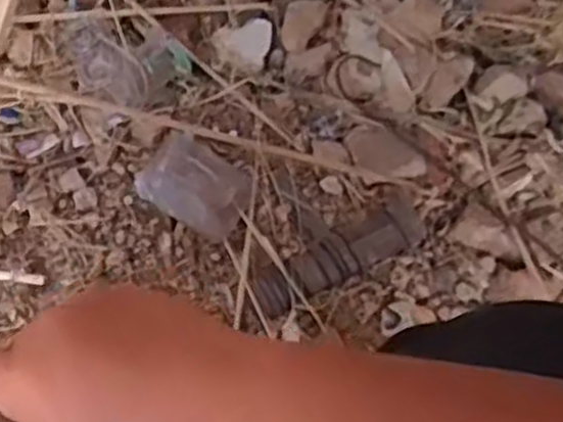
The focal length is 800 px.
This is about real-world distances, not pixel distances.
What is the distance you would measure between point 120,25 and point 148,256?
0.993ft

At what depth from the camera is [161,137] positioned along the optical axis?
36.27 inches

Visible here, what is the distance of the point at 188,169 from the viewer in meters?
0.88

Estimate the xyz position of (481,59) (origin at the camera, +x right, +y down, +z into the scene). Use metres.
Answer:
(0.235, -0.185, 1.047)

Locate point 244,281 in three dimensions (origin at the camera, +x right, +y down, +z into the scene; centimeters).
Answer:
(-4.4, 7.6, 87.0)

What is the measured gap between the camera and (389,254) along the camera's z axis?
0.90m

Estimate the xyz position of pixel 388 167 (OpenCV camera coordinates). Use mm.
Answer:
(115, -50, 953)

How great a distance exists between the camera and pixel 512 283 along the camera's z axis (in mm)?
902

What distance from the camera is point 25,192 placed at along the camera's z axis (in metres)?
0.86

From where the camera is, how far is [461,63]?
102.3 cm

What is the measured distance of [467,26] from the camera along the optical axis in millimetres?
1064

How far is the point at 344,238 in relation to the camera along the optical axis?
90.3cm

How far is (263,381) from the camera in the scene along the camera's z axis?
312mm
